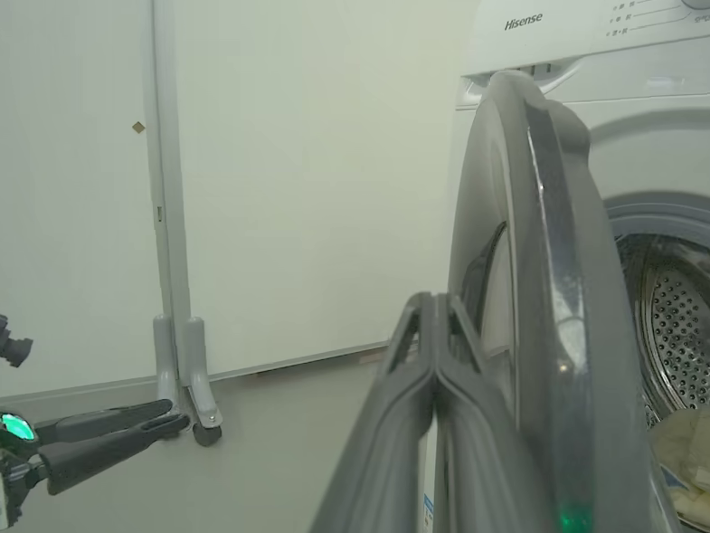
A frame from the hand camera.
- Looking at this photo, what's the depth of the spot at pixel (686,23), in millimeters?
= 245
- Looking at this photo, what's the depth of the spot at pixel (708,165), in millimeters?
= 249
- Looking at this photo, what's the depth of the spot at pixel (661,23), in millimeters?
= 259
